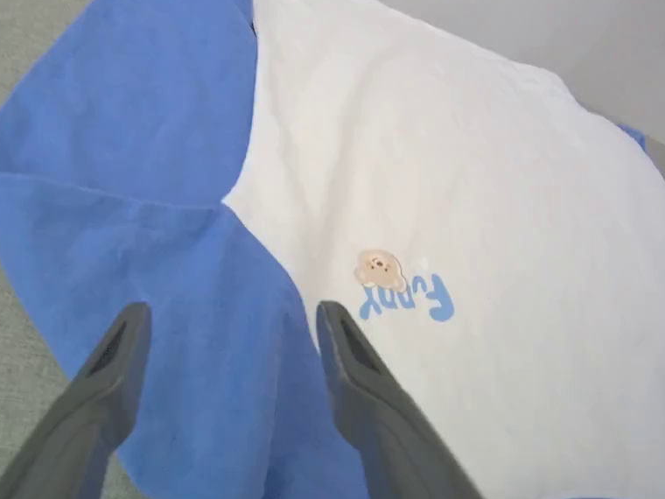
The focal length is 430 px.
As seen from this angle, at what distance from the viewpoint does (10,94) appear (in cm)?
17.3

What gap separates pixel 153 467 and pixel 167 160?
13.1 centimetres

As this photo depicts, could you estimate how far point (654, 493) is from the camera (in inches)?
9.30

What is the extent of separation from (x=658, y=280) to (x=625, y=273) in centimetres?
3.4

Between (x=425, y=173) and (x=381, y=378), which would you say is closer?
(x=381, y=378)

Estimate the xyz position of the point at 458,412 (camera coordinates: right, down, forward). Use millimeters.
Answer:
(56, 74, 207)

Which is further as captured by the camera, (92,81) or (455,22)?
(455,22)

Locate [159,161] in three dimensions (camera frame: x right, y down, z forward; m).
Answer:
(-0.080, -0.041, 0.191)

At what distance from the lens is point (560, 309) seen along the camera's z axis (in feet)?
0.890

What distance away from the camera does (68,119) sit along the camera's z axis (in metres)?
0.179

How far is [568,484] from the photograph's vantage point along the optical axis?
216 mm

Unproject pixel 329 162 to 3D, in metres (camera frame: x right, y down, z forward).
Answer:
(-0.002, -0.049, 0.246)

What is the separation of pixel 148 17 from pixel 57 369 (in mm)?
203

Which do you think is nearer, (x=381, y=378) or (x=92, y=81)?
(x=381, y=378)

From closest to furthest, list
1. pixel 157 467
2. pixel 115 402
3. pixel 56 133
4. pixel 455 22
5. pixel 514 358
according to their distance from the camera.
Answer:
1. pixel 115 402
2. pixel 157 467
3. pixel 56 133
4. pixel 514 358
5. pixel 455 22

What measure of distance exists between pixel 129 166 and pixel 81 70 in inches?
2.53

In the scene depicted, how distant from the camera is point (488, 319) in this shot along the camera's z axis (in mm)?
242

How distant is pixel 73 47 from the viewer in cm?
20.2

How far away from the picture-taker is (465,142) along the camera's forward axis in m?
0.322

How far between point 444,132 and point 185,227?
8.23 inches

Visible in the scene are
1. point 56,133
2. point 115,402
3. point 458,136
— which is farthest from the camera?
point 458,136

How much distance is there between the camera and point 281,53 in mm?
280

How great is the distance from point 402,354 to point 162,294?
113 millimetres
